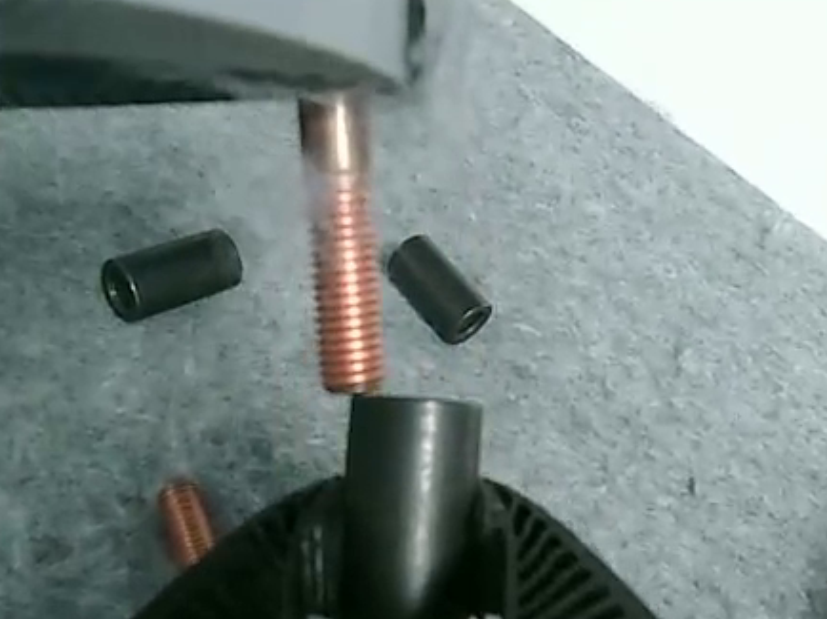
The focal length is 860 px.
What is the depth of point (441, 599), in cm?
11.6
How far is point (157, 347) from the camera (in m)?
0.229
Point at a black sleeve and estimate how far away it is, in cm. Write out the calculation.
Location: (404, 520)
Opposite edges: (346, 529), (477, 542)
Apparent span = √((477 - 346)² + (542 - 529)²) = 132 px
Physical span ≈ 1.9 cm
Distance = focal length × physical span / apparent span = 860 × 1.9 / 132 = 12.4 cm
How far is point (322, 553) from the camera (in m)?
0.115
